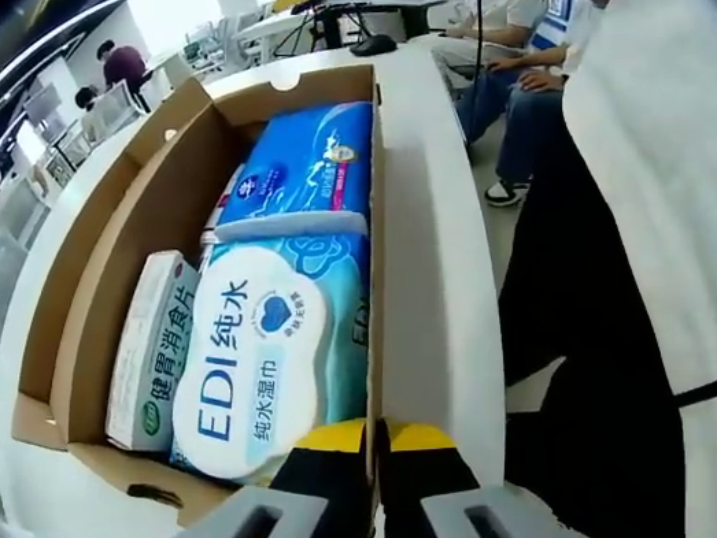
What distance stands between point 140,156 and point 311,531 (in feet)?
1.28

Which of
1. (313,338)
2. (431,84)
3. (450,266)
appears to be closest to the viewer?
(313,338)

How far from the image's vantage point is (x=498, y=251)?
1048 millimetres

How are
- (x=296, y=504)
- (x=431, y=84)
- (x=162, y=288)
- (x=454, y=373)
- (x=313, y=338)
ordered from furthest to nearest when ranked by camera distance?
(x=431, y=84), (x=454, y=373), (x=162, y=288), (x=313, y=338), (x=296, y=504)

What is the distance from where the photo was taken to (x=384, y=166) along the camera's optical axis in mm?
258

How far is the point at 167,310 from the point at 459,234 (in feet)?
0.66

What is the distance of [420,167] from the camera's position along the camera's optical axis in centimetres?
25.1

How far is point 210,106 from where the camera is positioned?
0.21 m

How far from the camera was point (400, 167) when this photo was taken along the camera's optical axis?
0.26m

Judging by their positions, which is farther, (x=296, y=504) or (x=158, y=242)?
(x=158, y=242)

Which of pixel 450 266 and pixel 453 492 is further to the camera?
pixel 450 266

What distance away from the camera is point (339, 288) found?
0.14 metres

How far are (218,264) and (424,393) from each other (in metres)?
0.14

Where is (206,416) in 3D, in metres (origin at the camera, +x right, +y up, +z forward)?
(-0.068, -0.063, 0.103)

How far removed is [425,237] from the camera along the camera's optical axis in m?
0.21

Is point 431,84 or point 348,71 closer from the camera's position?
point 348,71

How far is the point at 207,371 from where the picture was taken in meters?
0.11

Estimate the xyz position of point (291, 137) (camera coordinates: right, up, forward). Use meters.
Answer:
(-0.050, 0.099, 0.198)

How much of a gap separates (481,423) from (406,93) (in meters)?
0.39

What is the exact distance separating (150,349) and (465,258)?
207 millimetres

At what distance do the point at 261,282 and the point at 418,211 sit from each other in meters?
0.14

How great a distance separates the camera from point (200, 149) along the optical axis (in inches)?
8.17

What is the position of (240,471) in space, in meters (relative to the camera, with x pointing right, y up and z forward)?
(-0.050, -0.081, 0.090)
